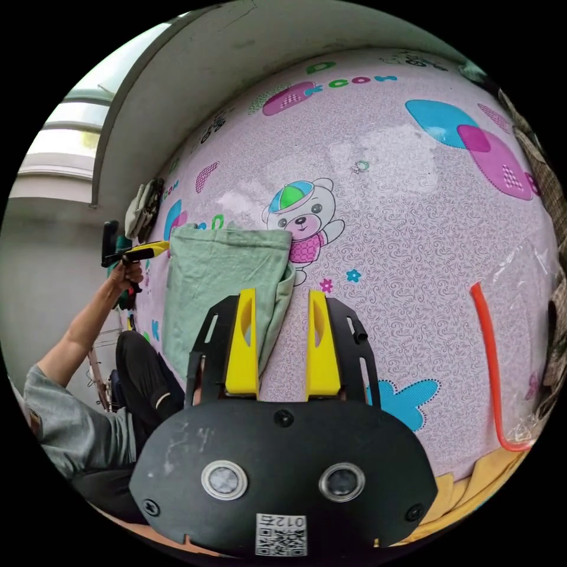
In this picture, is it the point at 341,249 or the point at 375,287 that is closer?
the point at 375,287

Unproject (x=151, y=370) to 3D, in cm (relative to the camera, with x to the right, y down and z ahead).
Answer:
(-48.4, 29.4, 44.1)

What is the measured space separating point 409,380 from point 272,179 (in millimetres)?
346

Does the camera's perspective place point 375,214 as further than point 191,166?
No

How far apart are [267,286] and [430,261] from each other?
0.199 m

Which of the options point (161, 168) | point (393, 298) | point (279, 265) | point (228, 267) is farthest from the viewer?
point (161, 168)

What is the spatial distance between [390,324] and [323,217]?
15.2 cm

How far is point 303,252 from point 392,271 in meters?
0.112

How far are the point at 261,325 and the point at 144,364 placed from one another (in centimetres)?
56.8

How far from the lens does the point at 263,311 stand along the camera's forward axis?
0.220m

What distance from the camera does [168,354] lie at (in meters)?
0.400

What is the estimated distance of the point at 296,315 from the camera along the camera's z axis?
215 millimetres

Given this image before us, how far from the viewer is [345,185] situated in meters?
0.183

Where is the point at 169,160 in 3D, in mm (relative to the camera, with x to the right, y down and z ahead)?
(-657, -725, 636)

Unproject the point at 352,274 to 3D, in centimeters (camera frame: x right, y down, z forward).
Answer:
(7.7, -1.6, 18.0)

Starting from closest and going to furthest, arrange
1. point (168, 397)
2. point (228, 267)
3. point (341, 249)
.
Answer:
point (341, 249) → point (228, 267) → point (168, 397)

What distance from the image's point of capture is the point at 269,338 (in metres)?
0.220

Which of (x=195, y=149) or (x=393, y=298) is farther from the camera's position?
(x=195, y=149)

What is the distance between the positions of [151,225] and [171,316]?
54.1cm

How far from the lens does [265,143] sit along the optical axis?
259mm

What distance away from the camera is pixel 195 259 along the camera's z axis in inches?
13.14

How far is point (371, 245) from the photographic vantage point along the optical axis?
169 mm

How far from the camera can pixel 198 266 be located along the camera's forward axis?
32.6 cm
